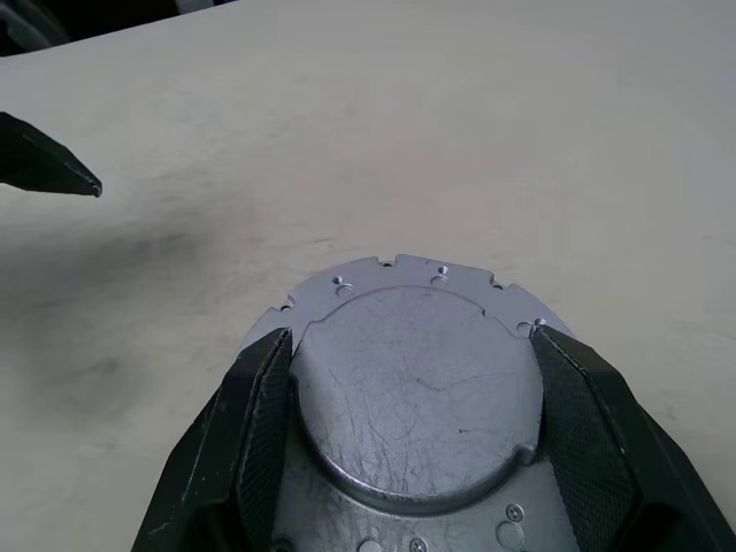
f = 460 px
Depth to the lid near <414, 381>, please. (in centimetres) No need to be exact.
Approximately 10 cm.
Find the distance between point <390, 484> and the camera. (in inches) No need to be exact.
Approximately 3 in.
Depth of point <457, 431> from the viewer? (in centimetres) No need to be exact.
Approximately 9 cm.
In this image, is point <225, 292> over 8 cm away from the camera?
Yes.
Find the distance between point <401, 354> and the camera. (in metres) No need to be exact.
Approximately 0.10 m.
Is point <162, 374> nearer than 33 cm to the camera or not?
Yes.
